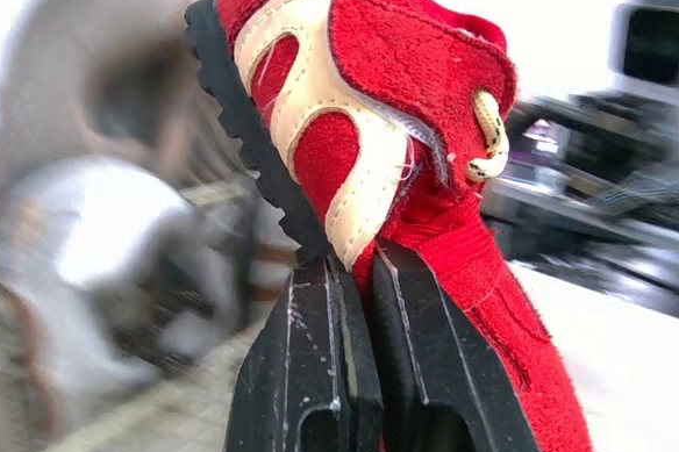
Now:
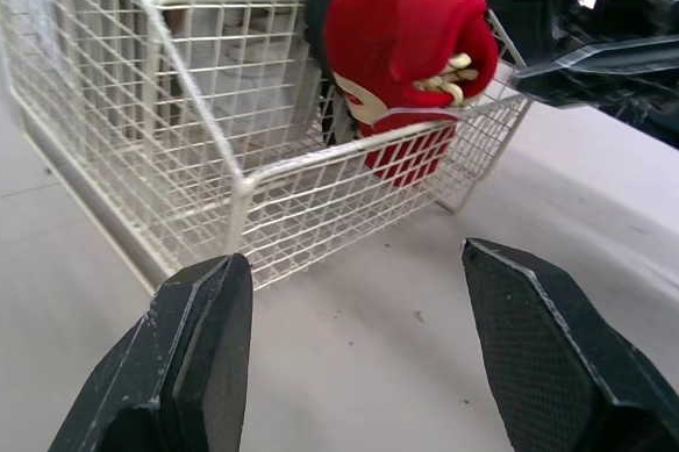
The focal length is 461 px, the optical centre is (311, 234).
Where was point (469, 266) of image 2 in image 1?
on the gripper
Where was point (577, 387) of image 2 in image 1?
on the gripper
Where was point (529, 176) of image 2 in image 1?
hidden
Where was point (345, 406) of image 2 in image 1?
out of view
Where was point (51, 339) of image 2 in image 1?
out of view
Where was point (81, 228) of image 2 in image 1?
out of view
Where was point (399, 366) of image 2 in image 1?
out of view
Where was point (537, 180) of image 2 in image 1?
hidden
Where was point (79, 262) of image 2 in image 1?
out of view
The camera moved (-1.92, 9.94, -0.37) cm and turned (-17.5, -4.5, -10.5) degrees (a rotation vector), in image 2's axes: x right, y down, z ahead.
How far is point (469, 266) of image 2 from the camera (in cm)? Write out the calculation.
Same point in image 1: it moves with the camera, so can't triangulate
Estimated depth ≈ 10.1 cm
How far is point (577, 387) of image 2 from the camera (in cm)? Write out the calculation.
Same point in image 1: it moves with the camera, so can't triangulate
Estimated depth ≈ 6.0 cm
